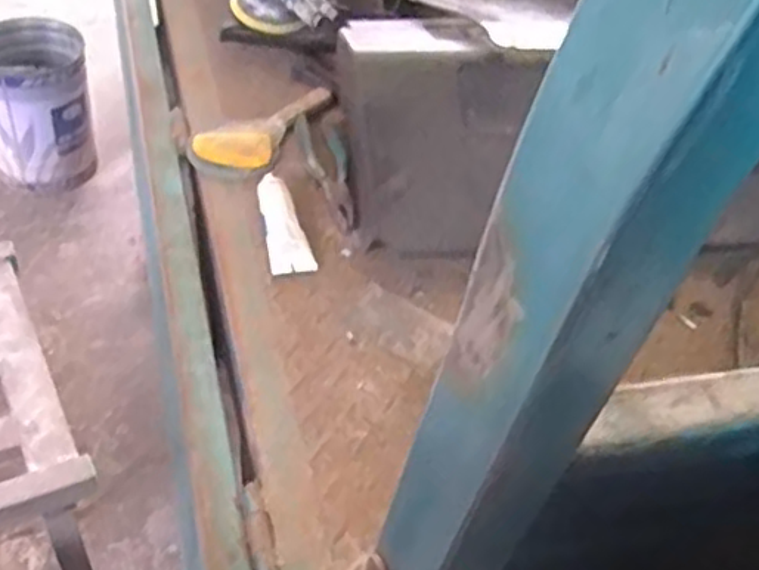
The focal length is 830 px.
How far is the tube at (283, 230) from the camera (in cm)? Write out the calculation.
Edges: (271, 172), (289, 274)
Physical span parallel to the image plane: about 12.5 cm
Apparent span = sqrt((289 - 271)^2 + (274 - 172)^2) = 104 px
Depth = focal length * physical span / apparent span = 830 * 12.5 / 104 = 99.8 cm
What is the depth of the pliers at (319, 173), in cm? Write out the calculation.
Edges: (305, 115), (346, 232)
Physical span parallel to the image plane: about 15.8 cm
Apparent span = sqrt((346 - 305)^2 + (232 - 115)^2) = 124 px
Depth = focal length * physical span / apparent span = 830 * 15.8 / 124 = 105.8 cm
